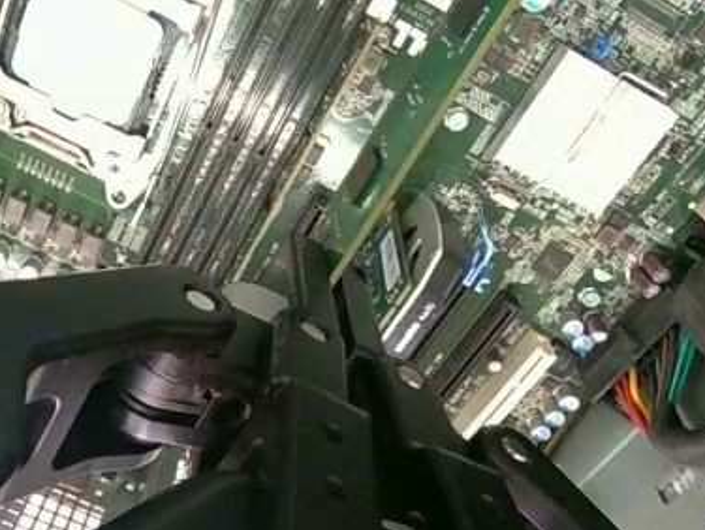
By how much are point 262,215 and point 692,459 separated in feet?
0.55

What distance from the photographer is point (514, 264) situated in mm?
288

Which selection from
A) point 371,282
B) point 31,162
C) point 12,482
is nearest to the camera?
point 12,482

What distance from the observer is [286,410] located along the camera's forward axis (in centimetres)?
9.4

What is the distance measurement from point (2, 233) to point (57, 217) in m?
0.03

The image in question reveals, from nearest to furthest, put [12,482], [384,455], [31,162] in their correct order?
[12,482], [384,455], [31,162]

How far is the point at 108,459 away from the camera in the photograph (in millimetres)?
97

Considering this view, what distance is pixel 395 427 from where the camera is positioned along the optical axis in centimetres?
11.4

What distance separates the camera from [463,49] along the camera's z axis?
0.25 m

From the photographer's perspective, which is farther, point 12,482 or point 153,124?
point 153,124

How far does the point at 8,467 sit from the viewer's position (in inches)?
2.60

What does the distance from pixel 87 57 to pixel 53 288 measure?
0.17 meters

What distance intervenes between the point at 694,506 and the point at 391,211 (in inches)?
5.45

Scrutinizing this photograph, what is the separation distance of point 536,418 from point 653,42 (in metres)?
0.15

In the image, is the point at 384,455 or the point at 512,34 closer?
the point at 384,455

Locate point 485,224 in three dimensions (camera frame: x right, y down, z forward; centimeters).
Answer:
(4.8, -1.4, 27.9)

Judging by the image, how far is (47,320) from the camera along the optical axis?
8.8cm

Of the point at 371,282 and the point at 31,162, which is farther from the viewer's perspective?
the point at 31,162

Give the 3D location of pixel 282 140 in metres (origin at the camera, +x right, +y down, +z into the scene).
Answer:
(-0.025, -0.043, 0.263)

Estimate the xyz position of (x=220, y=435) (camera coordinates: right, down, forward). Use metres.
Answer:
(-0.020, 0.026, 0.109)

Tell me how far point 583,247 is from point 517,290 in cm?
2.8

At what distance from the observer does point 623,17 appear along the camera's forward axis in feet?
0.82

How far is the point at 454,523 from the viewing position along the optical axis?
0.09 metres
